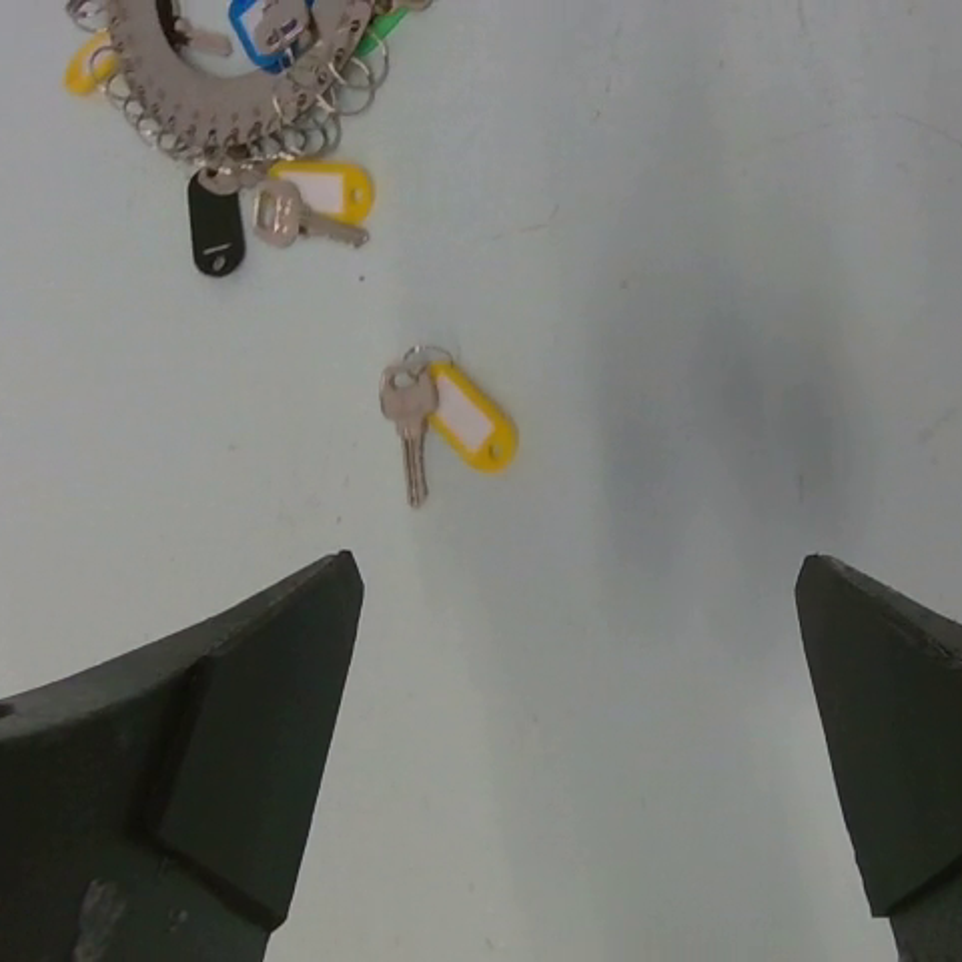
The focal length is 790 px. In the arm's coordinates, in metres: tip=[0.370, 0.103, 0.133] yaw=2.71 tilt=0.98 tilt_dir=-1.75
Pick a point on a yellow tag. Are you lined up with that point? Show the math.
Yellow tag: pixel (469, 419)
Spot straight below the gripper: (712, 549)
Gap right in the image: about -0.091 m
Gap up in the image: about 0.049 m
Image right, in the arm's axes = (cos(yaw), sin(yaw)) = (cos(2.71), sin(2.71)) = (-0.908, 0.418)
Image up, in the arm's axes = (-sin(yaw), cos(yaw)) = (-0.418, -0.908)
Move = gap right * image right + gap up * image up = -0.091 * (-0.908, 0.418) + 0.049 * (-0.418, -0.908) = (0.062, -0.083) m
Goal = tip + move = (0.370, 0.103) + (0.062, -0.083) = (0.432, 0.020) m
Length of the move = sqrt(0.062^2 + (-0.083)^2) = 0.104 m
Lined up (within 0.02 m)? 0.104 >= 0.02, so no
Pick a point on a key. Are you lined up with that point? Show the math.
Key: pixel (407, 391)
Spot straight below the gripper: (712, 549)
Gap right in the image: about -0.117 m
Gap up in the image: about 0.061 m
Image right, in the arm's axes = (cos(yaw), sin(yaw)) = (cos(2.71), sin(2.71)) = (-0.908, 0.418)
Image up, in the arm's axes = (-sin(yaw), cos(yaw)) = (-0.418, -0.908)
Move = gap right * image right + gap up * image up = -0.117 * (-0.908, 0.418) + 0.061 * (-0.418, -0.908) = (0.081, -0.104) m
Goal = tip + move = (0.370, 0.103) + (0.081, -0.104) = (0.451, -0.001) m
Length of the move = sqrt(0.081^2 + (-0.104)^2) = 0.132 m
Lined up (within 0.02 m)? 0.132 >= 0.02, so no
